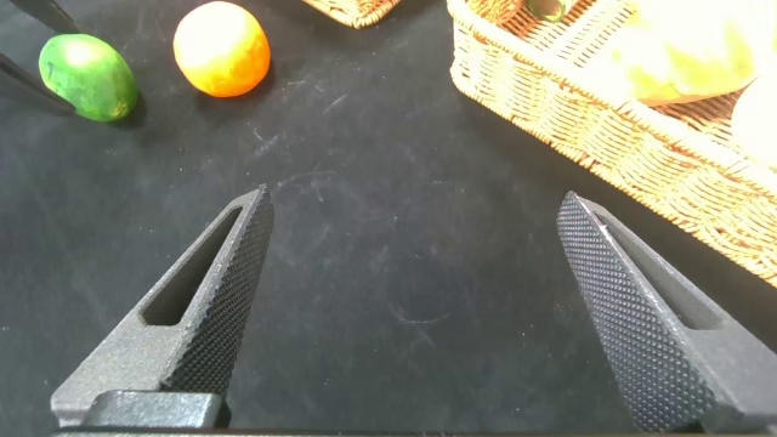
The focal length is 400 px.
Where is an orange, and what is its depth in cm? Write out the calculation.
Pixel: (220, 41)
Edge pixels: (184, 72), (260, 27)
Size in pixels = sqrt((260 - 184)**2 + (72 - 27)**2) = 88 px
True size ~ 7.0 cm
Distance from the camera = focal length * true size / size in pixels = 400 * 7.0 / 88 = 31.8 cm
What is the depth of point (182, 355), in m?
0.075
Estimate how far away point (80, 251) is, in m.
0.312
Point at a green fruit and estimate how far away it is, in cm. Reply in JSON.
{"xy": [85, 68], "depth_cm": 31.4}
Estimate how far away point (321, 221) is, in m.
0.281
